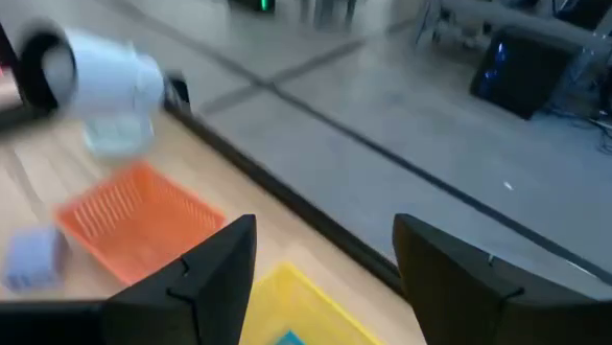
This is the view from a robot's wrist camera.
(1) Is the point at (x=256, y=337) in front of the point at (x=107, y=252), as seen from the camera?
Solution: Yes.
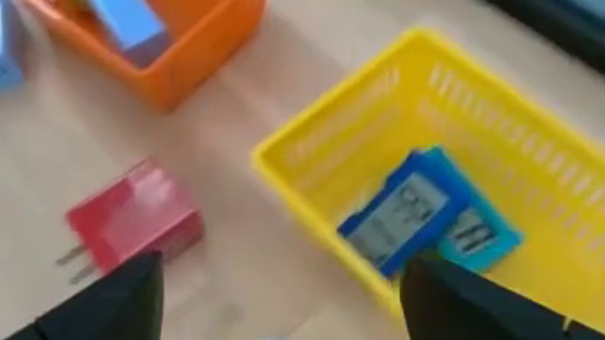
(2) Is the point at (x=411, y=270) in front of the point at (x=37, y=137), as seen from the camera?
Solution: Yes.
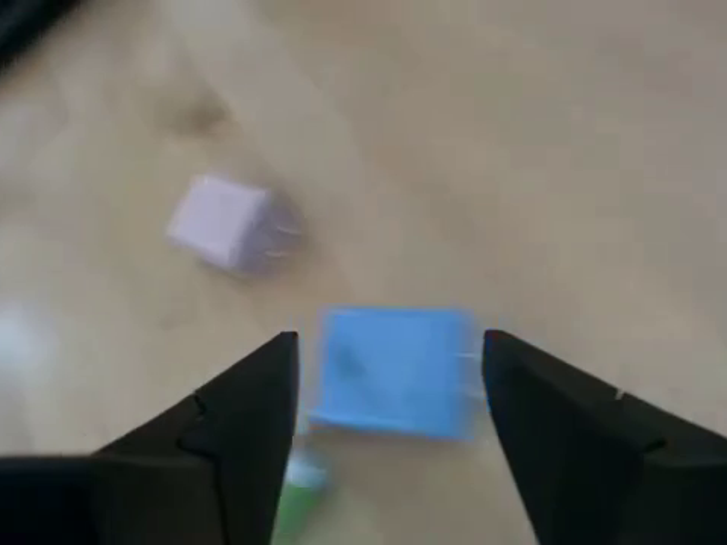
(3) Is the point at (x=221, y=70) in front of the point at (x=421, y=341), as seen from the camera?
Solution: No.
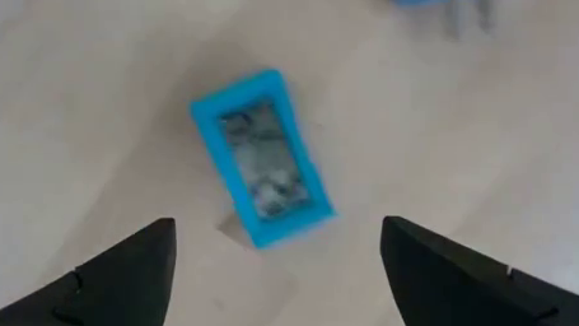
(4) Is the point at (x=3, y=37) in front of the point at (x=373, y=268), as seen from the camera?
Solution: Yes.
